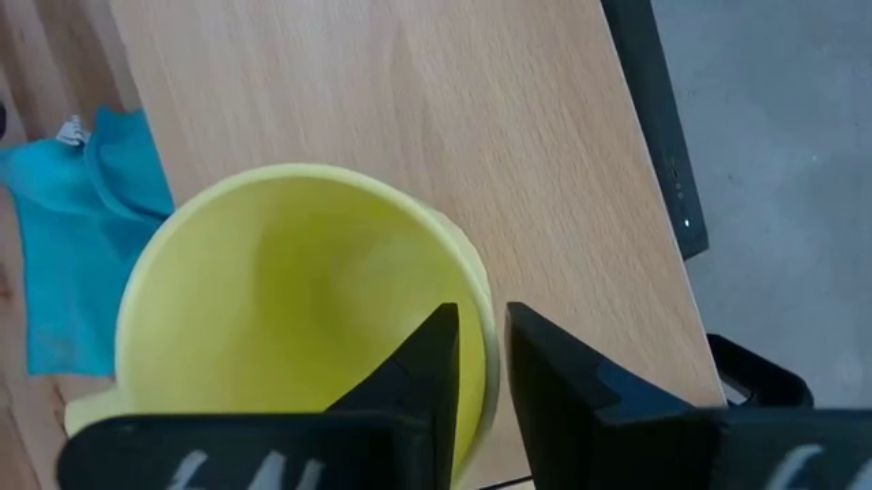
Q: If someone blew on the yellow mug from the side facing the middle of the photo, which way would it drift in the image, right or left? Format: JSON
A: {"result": "left"}
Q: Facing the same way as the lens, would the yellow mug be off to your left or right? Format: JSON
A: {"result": "left"}
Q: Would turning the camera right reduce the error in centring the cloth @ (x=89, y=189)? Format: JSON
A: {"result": "no"}
